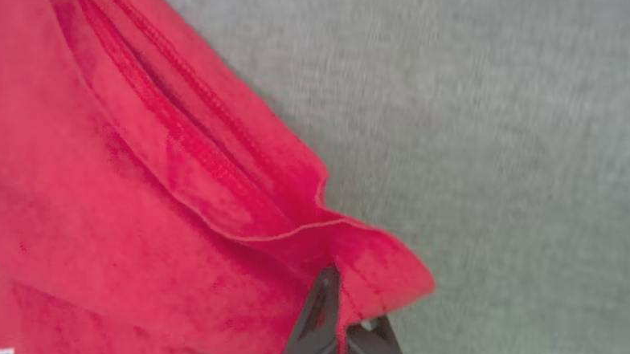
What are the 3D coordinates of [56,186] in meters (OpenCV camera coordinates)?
(-0.099, 0.004, 0.157)

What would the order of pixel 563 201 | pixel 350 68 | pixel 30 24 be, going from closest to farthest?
pixel 563 201 < pixel 350 68 < pixel 30 24

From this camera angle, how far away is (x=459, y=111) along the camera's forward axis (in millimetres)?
131

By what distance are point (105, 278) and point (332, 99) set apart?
0.348 feet

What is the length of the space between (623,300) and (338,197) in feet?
0.318

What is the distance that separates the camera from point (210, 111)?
5.80 inches

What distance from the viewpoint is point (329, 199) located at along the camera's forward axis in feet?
0.450

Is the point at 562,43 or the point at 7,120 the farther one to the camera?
the point at 7,120

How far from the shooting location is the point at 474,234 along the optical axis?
0.410 ft

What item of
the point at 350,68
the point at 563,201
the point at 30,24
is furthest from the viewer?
the point at 30,24

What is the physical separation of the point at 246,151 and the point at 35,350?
117 mm

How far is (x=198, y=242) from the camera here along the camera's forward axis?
0.461ft

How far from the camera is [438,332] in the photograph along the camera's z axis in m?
0.124

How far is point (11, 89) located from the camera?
0.167 metres

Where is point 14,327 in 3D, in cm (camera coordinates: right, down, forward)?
(-12.2, 6.1, 15.7)

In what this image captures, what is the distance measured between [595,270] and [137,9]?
0.182 meters

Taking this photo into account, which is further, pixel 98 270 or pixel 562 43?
pixel 98 270

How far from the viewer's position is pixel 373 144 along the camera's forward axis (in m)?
0.136

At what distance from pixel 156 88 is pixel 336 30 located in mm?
68

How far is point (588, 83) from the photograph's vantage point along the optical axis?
4.85 inches

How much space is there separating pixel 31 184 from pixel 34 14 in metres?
0.067

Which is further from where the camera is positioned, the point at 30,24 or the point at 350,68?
the point at 30,24

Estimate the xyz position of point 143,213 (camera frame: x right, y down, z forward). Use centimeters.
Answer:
(-6.3, 1.3, 14.8)
